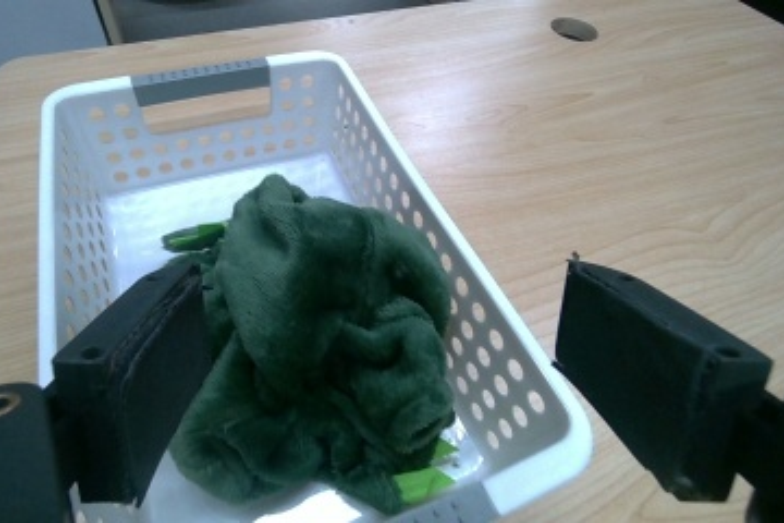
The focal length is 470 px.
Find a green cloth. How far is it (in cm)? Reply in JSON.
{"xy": [321, 406], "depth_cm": 20.0}
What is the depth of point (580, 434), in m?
0.16
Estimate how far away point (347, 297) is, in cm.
19.0
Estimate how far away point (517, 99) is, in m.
0.41
